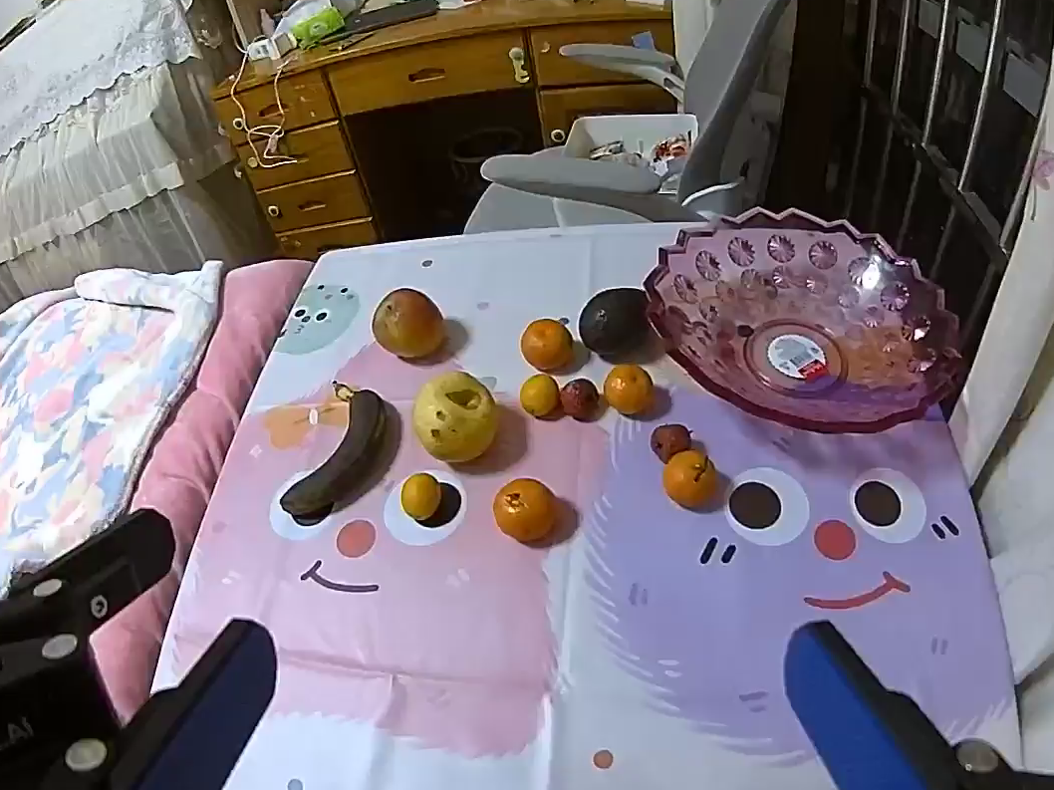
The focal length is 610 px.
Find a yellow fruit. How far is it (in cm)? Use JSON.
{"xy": [453, 411], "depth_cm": 46.1}
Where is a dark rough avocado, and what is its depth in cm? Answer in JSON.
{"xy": [614, 326], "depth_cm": 50.9}
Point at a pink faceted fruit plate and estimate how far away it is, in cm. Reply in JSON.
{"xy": [796, 317], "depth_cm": 53.9}
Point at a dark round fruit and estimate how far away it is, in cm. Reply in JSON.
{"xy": [668, 438], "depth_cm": 45.4}
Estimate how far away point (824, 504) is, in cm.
42.4
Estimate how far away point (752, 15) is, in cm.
56.5
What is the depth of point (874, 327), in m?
0.496
